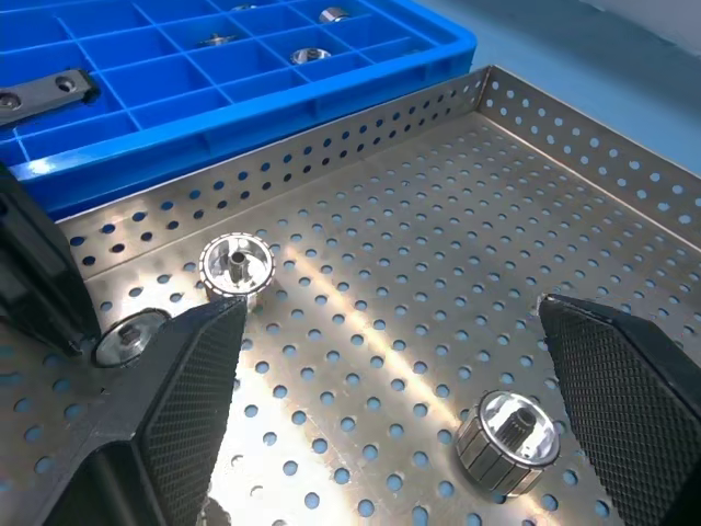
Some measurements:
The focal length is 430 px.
### checking depth order, the spot at pixel (x=444, y=286) or the spot at pixel (x=576, y=114) nearer the camera?
1) the spot at pixel (x=576, y=114)
2) the spot at pixel (x=444, y=286)
2

### The spot at pixel (x=242, y=126) and the spot at pixel (x=145, y=362): distance?
1) 4 inches
2) 2 inches
3) 9 inches
3

### Say the depth of the spot at pixel (x=286, y=93).
1) 24 inches
2) 11 inches
2

### The spot at pixel (x=444, y=286) is how far from the spot at pixel (x=286, y=93)?
1) 3 inches
2) 6 inches
3) 4 inches
2

